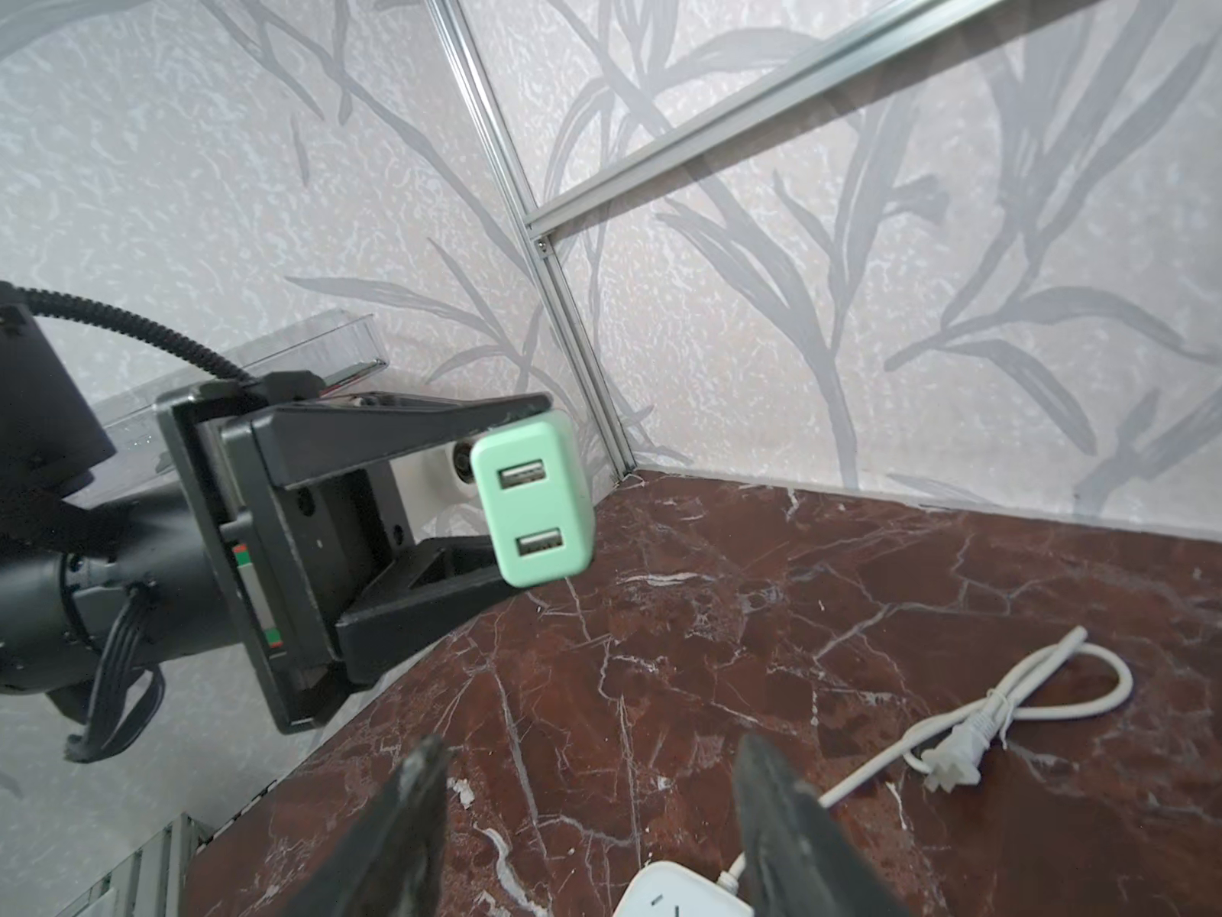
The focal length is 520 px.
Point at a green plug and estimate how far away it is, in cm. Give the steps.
Location: (524, 456)
Edge pixels: (515, 423), (556, 578)
Size in pixels = sqrt((556 - 515)^2 + (578 - 423)^2) = 160 px
Actual size: about 4.1 cm
Distance = focal length * actual size / size in pixels = 520 * 4.1 / 160 = 13.3 cm
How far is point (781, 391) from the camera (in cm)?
62.8
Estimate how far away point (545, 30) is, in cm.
61.3
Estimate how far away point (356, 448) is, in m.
0.143
